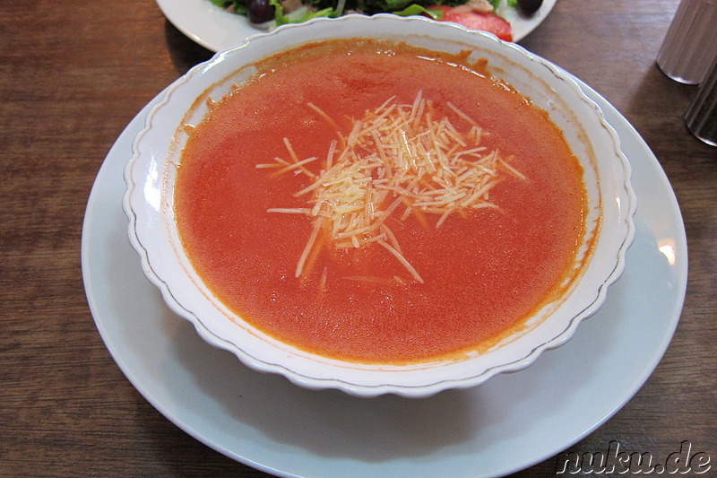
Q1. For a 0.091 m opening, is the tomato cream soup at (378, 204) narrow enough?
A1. no

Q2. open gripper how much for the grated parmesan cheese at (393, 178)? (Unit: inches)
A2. 3 in

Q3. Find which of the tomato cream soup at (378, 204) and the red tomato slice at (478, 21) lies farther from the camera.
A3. the red tomato slice

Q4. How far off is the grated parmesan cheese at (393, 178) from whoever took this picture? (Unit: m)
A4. 0.28 m

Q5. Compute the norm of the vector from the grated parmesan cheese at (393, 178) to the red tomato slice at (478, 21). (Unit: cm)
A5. 15 cm

